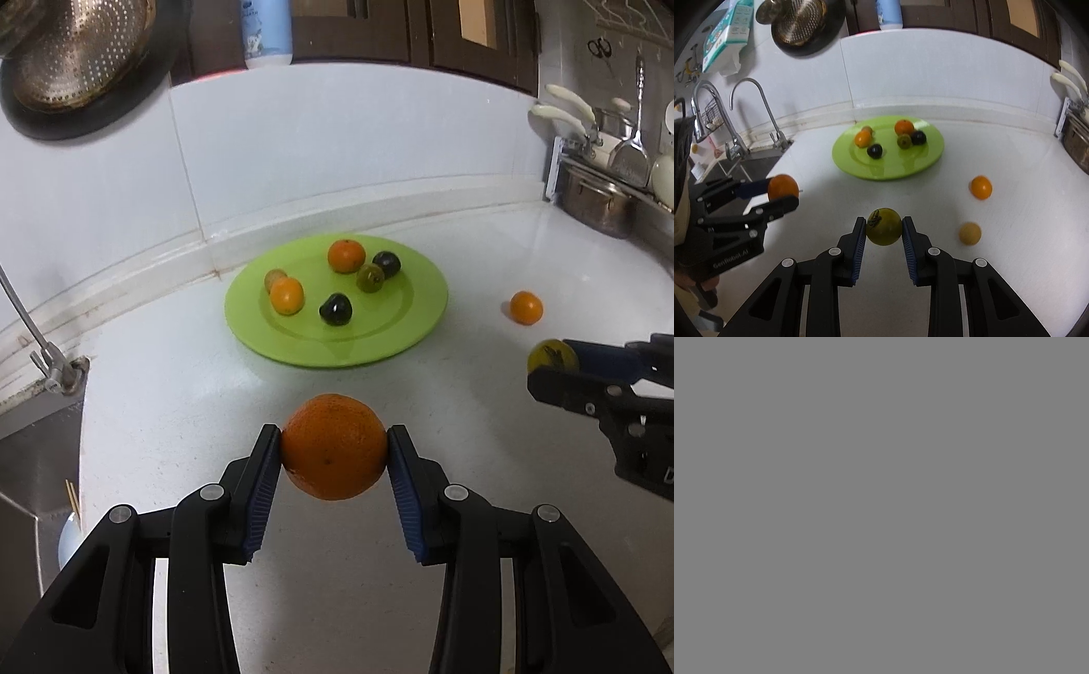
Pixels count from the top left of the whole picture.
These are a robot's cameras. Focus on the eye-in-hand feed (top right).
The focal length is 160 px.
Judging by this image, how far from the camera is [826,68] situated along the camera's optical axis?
1.082 ft

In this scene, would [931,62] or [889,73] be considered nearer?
[931,62]

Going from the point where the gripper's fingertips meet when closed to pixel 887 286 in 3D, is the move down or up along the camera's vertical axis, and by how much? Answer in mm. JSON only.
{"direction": "down", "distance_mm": 78}

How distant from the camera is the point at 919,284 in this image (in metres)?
0.065

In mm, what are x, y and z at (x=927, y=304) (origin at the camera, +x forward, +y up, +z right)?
(120, -128, 45)

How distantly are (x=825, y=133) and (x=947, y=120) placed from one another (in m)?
0.332

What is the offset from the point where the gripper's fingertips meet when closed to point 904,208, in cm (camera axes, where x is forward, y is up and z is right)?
(8.3, -0.4, 2.7)

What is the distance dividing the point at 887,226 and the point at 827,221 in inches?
5.17

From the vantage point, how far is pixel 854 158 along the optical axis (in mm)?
292

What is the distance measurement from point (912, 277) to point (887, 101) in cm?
40.6

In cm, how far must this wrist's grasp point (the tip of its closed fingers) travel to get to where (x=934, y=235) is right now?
8.3

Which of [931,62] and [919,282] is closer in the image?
[919,282]

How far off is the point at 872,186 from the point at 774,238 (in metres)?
0.179

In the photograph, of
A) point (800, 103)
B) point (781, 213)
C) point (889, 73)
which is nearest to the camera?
point (781, 213)

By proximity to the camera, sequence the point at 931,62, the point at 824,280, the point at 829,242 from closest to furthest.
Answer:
1. the point at 824,280
2. the point at 829,242
3. the point at 931,62

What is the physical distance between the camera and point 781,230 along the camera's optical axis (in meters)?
0.203

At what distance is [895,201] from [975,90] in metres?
0.358

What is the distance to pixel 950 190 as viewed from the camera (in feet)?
0.728

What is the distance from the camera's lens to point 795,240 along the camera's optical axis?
0.190m

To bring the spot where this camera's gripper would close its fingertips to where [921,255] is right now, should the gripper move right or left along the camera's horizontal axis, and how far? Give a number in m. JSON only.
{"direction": "right", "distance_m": 0.018}

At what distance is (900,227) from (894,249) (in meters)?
0.074

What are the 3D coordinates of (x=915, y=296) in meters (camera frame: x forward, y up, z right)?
(0.129, -0.121, 0.033)

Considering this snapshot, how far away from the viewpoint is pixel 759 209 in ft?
0.333

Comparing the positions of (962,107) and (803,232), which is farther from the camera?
(962,107)

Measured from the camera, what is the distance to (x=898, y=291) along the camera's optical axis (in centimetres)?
13.6

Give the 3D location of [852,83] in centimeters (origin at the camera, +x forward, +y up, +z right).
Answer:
(36.2, 24.7, -8.2)

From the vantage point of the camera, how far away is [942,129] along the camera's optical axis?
35.2 cm
